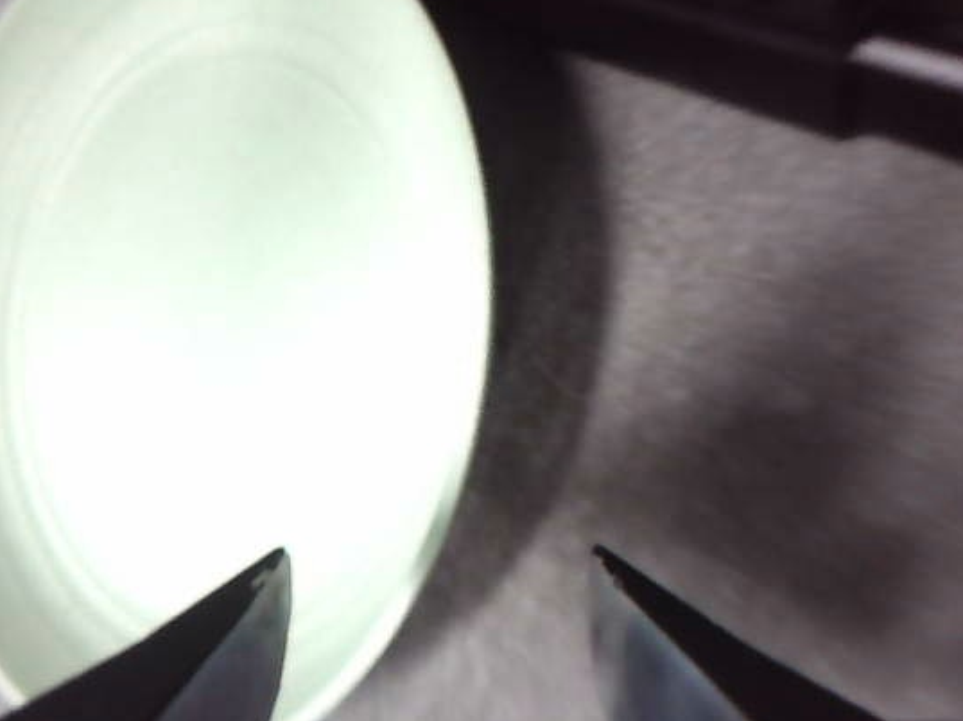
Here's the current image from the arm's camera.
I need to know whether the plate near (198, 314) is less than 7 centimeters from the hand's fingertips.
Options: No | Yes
No
